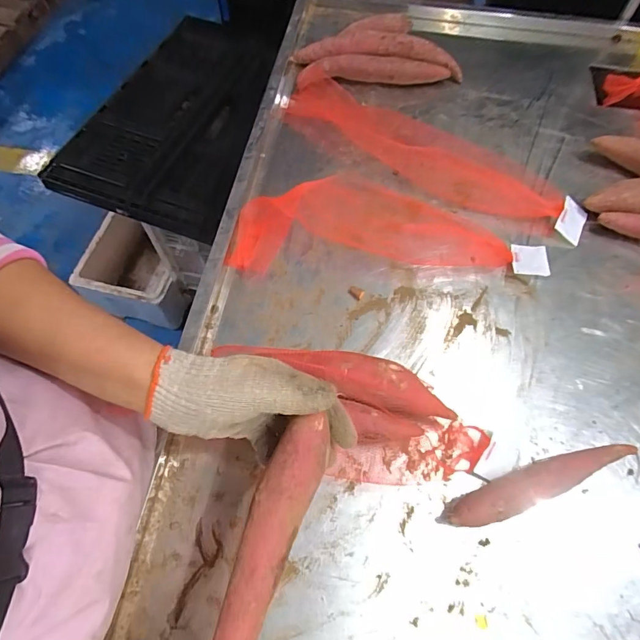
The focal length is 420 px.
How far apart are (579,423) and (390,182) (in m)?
0.359

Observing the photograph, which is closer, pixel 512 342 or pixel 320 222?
pixel 512 342

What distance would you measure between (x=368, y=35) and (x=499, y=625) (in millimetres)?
743

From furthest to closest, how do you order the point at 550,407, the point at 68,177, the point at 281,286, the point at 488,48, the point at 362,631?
the point at 68,177 > the point at 488,48 > the point at 281,286 > the point at 550,407 > the point at 362,631

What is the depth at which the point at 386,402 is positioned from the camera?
1.299 ft

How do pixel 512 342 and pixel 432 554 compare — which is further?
pixel 512 342

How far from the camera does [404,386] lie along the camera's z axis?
0.391m

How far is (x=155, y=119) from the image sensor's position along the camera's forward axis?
92.5 cm

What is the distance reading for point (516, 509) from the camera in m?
0.359

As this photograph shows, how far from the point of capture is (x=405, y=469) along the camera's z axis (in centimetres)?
40.1

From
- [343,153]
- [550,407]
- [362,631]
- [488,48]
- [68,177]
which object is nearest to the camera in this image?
[362,631]

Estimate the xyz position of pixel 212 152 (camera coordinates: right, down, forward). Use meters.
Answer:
(-0.222, -0.347, 0.869)

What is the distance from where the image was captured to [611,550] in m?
0.373

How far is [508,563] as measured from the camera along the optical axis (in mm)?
369

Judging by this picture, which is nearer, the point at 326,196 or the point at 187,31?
the point at 326,196

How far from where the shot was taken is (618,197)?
1.643 feet

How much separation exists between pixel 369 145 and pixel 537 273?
11.01 inches

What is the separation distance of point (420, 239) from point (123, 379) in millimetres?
378

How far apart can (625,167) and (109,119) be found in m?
0.952

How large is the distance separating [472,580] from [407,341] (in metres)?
0.227

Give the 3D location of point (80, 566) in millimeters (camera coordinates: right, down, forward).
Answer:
(-152, 157, 267)

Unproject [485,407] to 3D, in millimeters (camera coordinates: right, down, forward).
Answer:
(169, 89, 428)

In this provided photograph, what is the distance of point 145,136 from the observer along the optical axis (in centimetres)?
87.9
